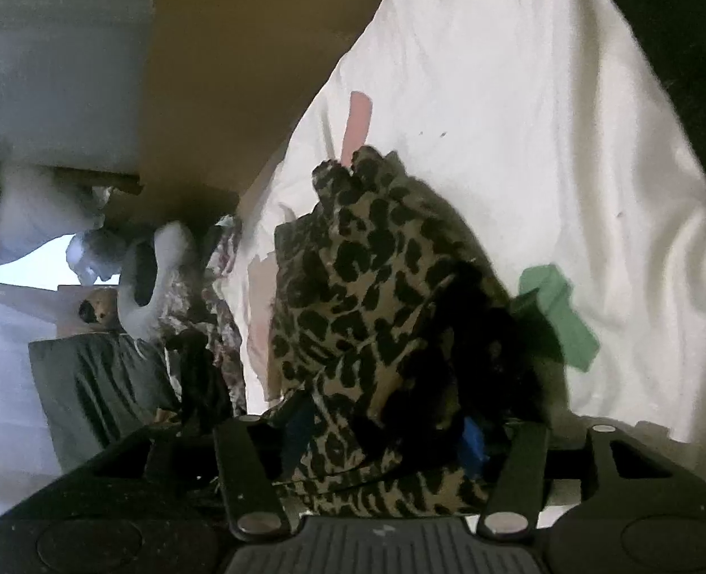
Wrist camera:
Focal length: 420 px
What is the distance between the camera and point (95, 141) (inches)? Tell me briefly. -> About 25.5 inches.
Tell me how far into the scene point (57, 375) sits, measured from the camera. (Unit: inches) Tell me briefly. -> Close to 32.3 inches.
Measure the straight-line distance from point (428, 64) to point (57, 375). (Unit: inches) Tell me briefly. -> Somewhere around 40.4 inches.
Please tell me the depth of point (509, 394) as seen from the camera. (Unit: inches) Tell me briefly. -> Close to 5.6 inches.
